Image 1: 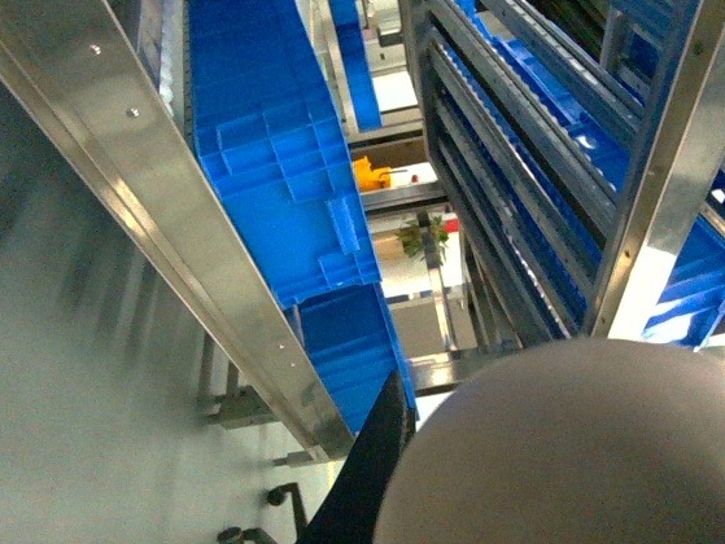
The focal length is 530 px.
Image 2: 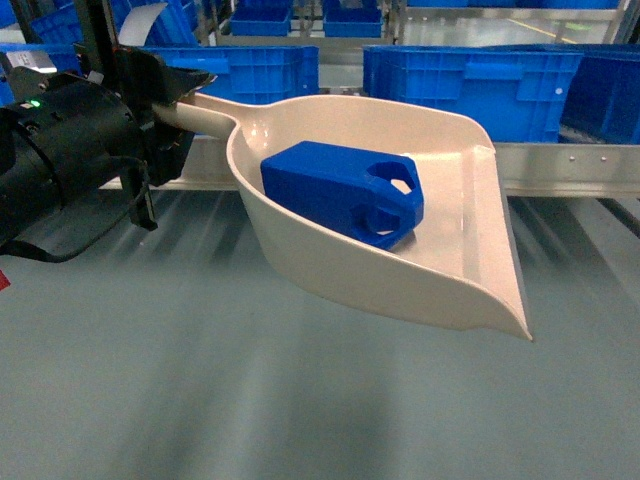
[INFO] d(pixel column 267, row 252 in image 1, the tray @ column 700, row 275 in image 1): 65 centimeters
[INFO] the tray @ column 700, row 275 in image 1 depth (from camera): 77 centimeters
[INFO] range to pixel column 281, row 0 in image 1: 77 centimeters
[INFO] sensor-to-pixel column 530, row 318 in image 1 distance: 119 centimeters
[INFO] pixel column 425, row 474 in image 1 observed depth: 8 centimeters
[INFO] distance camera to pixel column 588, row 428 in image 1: 7 centimeters
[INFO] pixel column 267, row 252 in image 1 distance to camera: 70 centimeters
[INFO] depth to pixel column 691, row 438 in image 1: 7 centimeters
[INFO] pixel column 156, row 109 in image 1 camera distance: 47 centimeters
